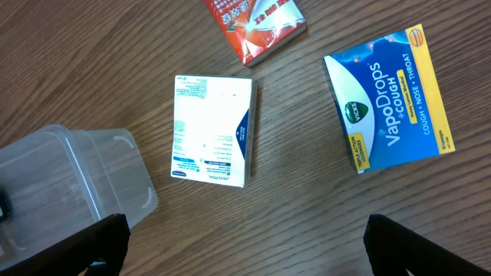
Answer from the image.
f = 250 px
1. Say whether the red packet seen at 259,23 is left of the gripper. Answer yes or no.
No
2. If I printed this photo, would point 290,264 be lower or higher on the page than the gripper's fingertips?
Lower
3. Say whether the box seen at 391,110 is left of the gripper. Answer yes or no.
No
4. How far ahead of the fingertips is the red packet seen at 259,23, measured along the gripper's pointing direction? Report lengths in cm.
18.4
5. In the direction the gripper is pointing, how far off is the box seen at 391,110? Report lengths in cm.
13.5
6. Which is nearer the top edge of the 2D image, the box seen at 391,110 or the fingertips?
The box seen at 391,110
